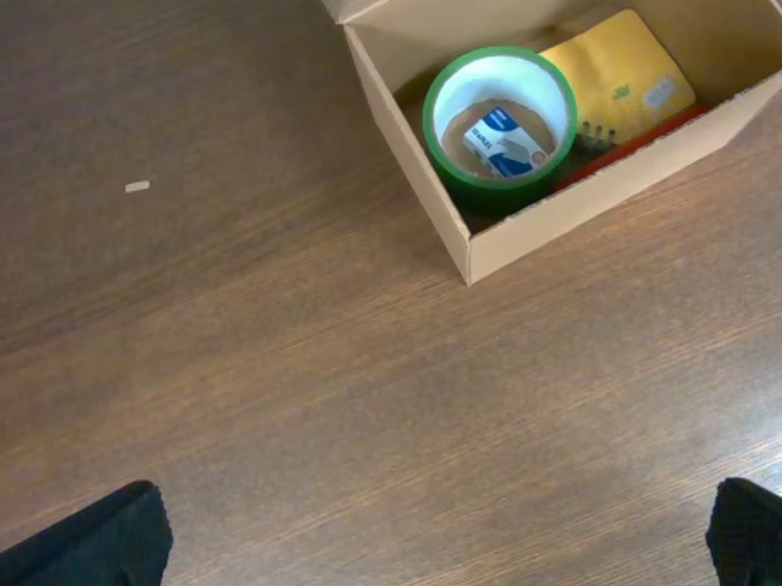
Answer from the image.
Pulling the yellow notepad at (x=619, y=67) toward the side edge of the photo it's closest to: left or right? Right
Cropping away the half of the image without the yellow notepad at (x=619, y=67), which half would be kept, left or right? Right
